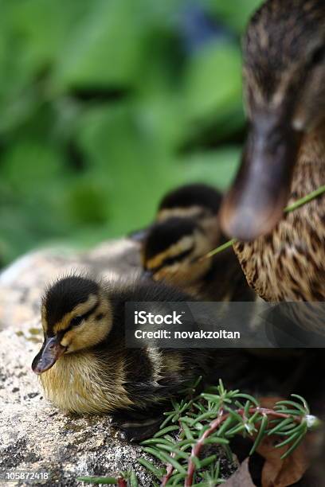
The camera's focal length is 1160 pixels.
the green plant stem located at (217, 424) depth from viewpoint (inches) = 16.3
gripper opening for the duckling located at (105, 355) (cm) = 6.3
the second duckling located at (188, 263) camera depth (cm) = 59.2
